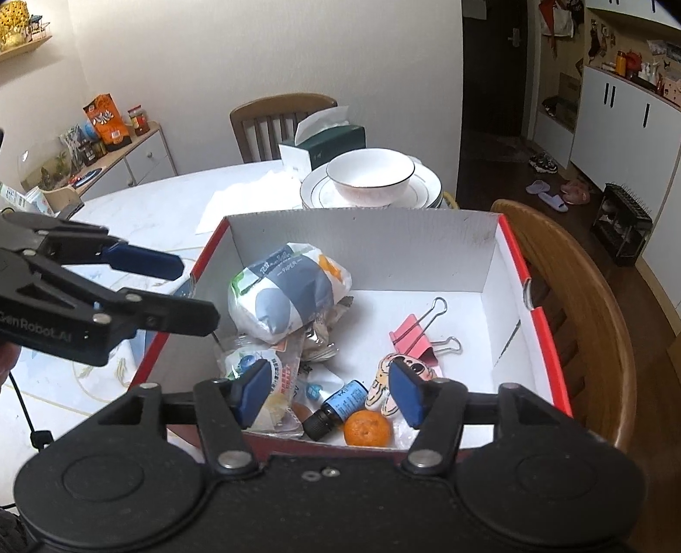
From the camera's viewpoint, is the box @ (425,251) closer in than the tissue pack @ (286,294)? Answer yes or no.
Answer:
No
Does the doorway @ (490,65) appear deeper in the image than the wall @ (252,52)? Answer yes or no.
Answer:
Yes
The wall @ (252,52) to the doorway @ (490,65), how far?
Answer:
222 cm
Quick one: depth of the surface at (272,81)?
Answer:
108 cm
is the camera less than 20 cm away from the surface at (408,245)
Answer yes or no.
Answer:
No
